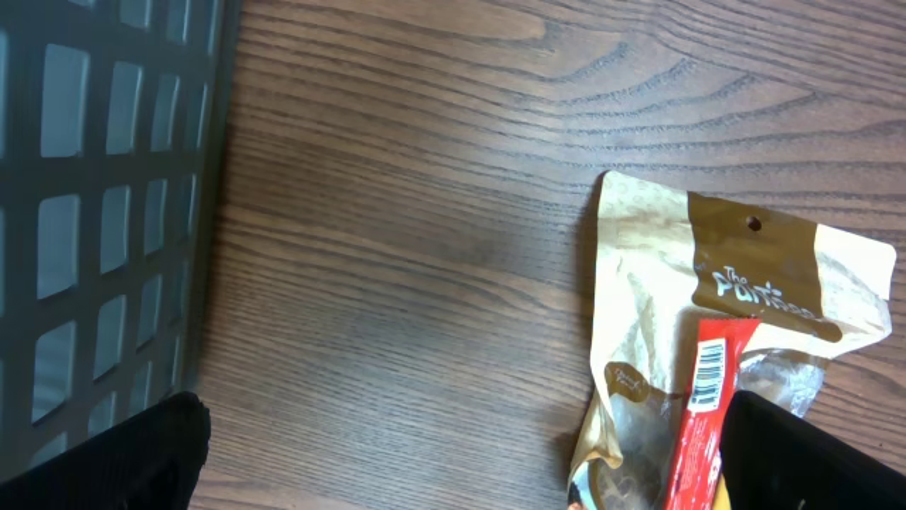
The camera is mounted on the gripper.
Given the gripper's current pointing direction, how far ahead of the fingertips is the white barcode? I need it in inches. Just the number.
3.6
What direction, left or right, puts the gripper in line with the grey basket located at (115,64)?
left
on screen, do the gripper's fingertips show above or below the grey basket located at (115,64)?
below
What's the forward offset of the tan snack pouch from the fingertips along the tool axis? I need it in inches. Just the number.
4.9
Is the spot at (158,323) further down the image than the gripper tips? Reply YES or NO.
NO
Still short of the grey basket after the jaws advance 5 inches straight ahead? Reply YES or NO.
NO
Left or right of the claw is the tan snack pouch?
right
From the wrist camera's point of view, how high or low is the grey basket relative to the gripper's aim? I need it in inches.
2.5 up
